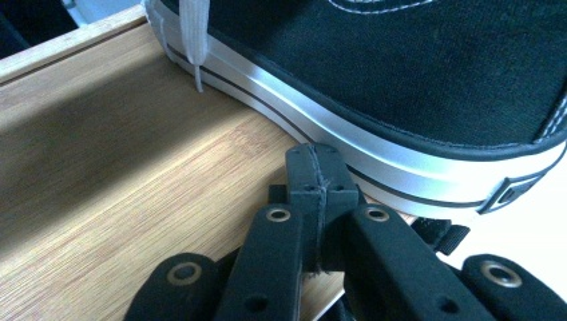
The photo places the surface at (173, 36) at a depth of 148 millimetres.
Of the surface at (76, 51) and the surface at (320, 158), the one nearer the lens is the surface at (320, 158).
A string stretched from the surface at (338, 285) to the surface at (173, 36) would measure 140 millimetres.
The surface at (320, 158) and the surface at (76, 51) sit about 183 millimetres from each other.
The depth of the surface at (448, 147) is 80 millimetres.
